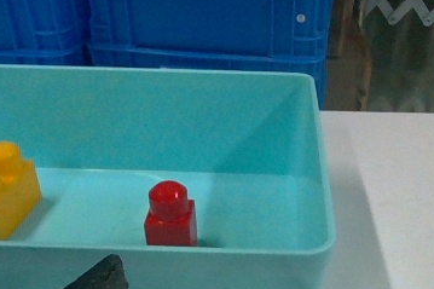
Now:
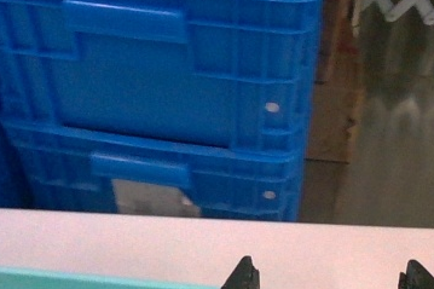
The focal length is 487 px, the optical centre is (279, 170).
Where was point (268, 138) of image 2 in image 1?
[299, 46]
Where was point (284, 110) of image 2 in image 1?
[310, 21]
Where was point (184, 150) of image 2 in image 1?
[233, 59]
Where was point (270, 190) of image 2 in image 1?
hidden
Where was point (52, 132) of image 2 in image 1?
[129, 51]
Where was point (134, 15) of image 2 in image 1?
out of view
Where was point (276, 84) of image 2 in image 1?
out of view
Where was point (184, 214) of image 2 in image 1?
hidden
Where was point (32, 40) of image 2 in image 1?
out of view
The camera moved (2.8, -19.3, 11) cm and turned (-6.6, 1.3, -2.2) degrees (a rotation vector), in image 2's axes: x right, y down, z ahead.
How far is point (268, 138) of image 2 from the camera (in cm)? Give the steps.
In image 1: (299, 46)
Lens distortion: small
Without the rotation = (299, 46) rotated by (6.6, -1.3, 2.2) degrees = (294, -15)
Parallax in y = -15 - 138 = -153 px
Pixels from centre = -15 - 170 = -185 px
Depth = (focal length × move down - pixels from centre × move ahead) / parallax = (487 × (-19.3) - (-185) × 11) / (-153) = (-9399.1 - (-2035)) / (-153) = -7364.1 / (-153) = 48.1 cm
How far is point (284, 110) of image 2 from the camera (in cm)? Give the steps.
In image 1: (310, 21)
Lens distortion: small
Without the rotation = (310, 21) rotated by (6.6, -1.3, 2.2) degrees = (307, -41)
Parallax in y = -41 - 110 = -151 px
Pixels from centre = -41 - 170 = -211 px
Depth = (focal length × move down - pixels from centre × move ahead) / parallax = (487 × (-19.3) - (-211) × 11) / (-151) = (-9399.1 - (-2321)) / (-151) = -7078.1 / (-151) = 46.9 cm
